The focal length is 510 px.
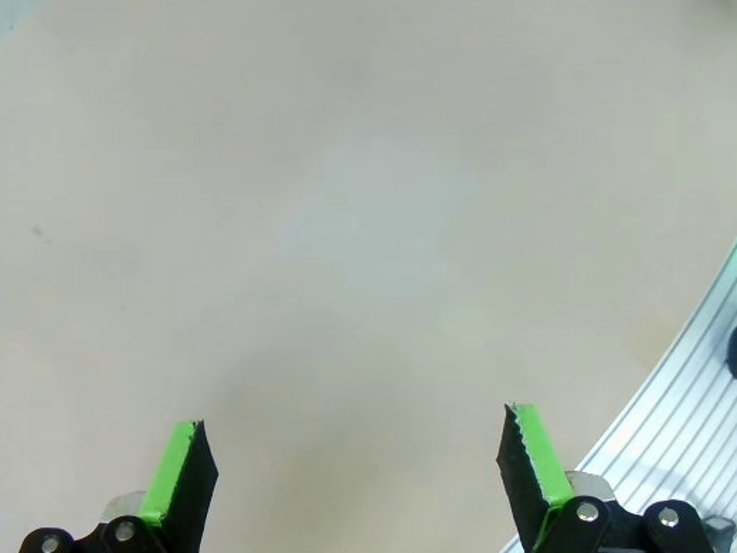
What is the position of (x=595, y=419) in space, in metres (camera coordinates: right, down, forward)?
(0.188, 0.115, 0.384)

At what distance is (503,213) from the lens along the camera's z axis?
1.249 ft

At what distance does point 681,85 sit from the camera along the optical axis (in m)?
0.415

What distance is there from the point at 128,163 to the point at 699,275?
49.1 centimetres

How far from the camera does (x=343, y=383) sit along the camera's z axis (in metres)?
0.359

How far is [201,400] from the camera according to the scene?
0.345 meters

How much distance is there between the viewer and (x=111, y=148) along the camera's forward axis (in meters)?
0.345

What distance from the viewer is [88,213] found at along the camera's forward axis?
1.116ft

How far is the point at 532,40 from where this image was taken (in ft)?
1.292

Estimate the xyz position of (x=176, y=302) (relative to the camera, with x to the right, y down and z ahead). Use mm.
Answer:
(-136, 18, 346)

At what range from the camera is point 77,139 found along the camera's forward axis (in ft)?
1.120

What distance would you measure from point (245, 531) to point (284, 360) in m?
0.134

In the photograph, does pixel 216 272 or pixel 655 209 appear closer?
pixel 216 272

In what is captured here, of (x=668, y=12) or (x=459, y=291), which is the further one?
(x=668, y=12)

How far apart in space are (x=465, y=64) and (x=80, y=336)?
0.363 meters

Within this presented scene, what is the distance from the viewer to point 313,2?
37.1 centimetres

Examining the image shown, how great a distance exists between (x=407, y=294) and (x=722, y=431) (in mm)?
534

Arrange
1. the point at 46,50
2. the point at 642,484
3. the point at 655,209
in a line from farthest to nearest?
the point at 642,484 > the point at 655,209 > the point at 46,50

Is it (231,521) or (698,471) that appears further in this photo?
(698,471)

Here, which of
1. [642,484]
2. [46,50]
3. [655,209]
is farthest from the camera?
[642,484]

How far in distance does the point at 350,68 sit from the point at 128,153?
18.0 centimetres

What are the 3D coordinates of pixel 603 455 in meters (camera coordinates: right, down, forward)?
(0.273, 0.204, 0.527)

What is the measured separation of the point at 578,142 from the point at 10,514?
1.851 feet
